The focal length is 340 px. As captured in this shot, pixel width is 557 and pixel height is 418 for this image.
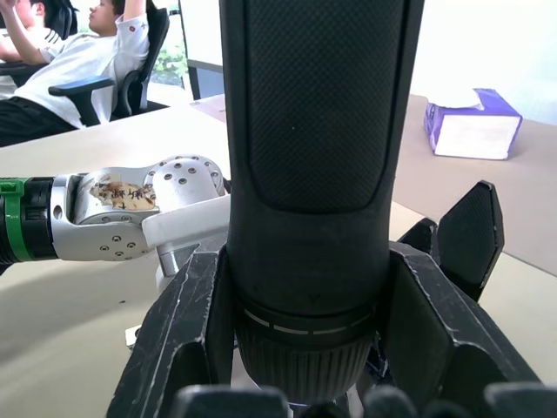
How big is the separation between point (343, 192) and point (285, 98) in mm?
20

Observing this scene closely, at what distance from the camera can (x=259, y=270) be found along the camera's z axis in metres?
0.071

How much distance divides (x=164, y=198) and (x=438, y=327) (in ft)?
0.641

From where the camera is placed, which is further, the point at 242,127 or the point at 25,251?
the point at 25,251

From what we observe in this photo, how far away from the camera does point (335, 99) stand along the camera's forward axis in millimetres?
57

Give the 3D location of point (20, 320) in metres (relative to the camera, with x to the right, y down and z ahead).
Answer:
(-0.197, 0.088, 0.258)

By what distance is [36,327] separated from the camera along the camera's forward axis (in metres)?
0.253

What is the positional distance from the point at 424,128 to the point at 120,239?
509 mm

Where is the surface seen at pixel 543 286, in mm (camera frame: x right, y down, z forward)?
(218, 66, 274)

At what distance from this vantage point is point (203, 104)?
72.6 centimetres

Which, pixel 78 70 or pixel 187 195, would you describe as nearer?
pixel 187 195

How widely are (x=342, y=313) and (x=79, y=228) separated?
19.7 centimetres

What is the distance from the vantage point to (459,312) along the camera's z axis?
0.202 feet

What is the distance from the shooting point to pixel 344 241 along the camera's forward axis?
0.067 m

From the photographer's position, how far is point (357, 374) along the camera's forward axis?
0.092 meters

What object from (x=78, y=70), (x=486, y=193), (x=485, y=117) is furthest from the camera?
(x=78, y=70)

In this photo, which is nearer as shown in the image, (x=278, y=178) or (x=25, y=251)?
(x=278, y=178)

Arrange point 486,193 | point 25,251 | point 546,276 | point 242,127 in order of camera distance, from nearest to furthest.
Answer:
1. point 242,127
2. point 486,193
3. point 25,251
4. point 546,276

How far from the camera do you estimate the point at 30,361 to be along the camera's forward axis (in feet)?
0.753

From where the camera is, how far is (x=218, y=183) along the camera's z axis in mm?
242

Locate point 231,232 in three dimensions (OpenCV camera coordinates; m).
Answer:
(-0.010, 0.006, 0.074)

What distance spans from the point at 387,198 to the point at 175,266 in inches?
4.21
